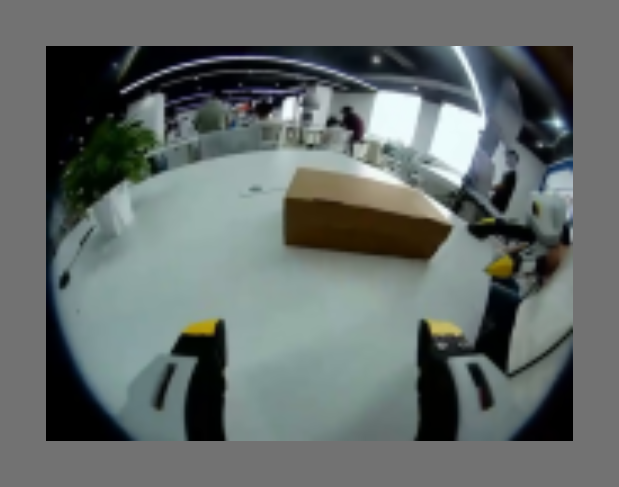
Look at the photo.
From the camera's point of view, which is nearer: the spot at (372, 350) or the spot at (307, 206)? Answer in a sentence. Depth-wise, of the spot at (372, 350) and the spot at (307, 206), the nearer is the spot at (372, 350).
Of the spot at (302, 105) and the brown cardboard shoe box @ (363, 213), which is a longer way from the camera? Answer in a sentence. Depth comparison of the spot at (302, 105) and the brown cardboard shoe box @ (363, 213): the farther is the spot at (302, 105).
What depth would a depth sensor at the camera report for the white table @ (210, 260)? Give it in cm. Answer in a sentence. The white table @ (210, 260) appears at a camera distance of 24.6 centimeters.
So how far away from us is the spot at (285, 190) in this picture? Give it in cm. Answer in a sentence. From the lens, the spot at (285, 190) is about 46.6 centimeters away.
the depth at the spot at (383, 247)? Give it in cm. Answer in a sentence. The spot at (383, 247) appears at a camera distance of 29.3 centimeters.
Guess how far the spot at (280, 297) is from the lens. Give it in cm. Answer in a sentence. In this image, the depth of the spot at (280, 297) is roughly 22.0 centimeters.
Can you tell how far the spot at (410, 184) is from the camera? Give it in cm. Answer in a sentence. The scene depth at the spot at (410, 184) is 218.2 centimeters.
